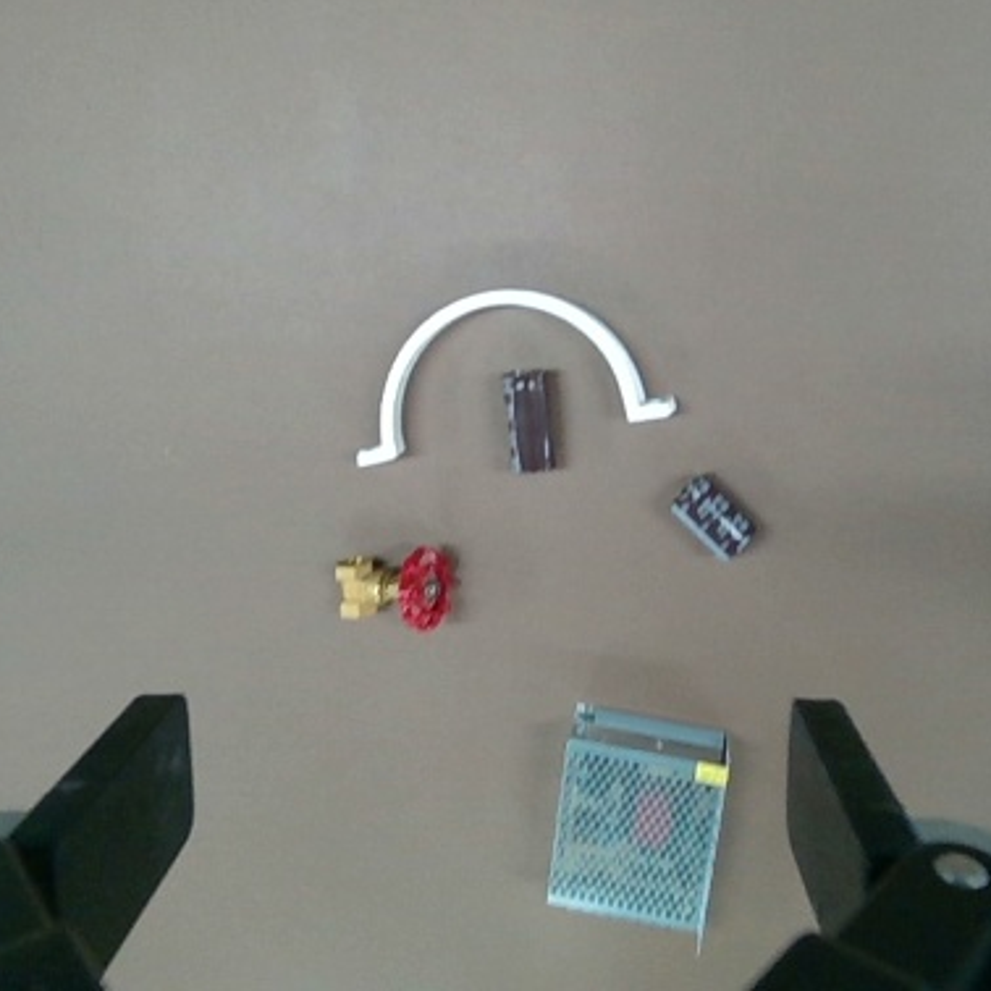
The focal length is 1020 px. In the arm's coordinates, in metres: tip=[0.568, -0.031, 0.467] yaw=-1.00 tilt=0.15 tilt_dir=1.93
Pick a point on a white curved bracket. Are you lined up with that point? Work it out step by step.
White curved bracket: at (641, 407)
Going straight down, the gripper lands at: (652, 428)
Offset right in the image ≈ -0.006 m
Offset up in the image ≈ 0.015 m
Image right, in the arm's axes = (cos(yaw), sin(yaw)) = (cos(-1.00), sin(-1.00)) = (0.540, -0.841)
Image up, in the arm's axes = (-sin(yaw), cos(yaw)) = (0.841, 0.540)
Move = offset right × image right + offset up × image up = -0.006 × (0.540, -0.841) + 0.015 × (0.841, 0.540) = (0.009, 0.013) m
Target = tip + move = (0.568, -0.031) + (0.009, 0.013) = (0.577, -0.018) m
Length of the move = √(0.009² + 0.013²) = 0.016 m
Lined up (within 0.02 m)? 0.016 < 0.02, so yes
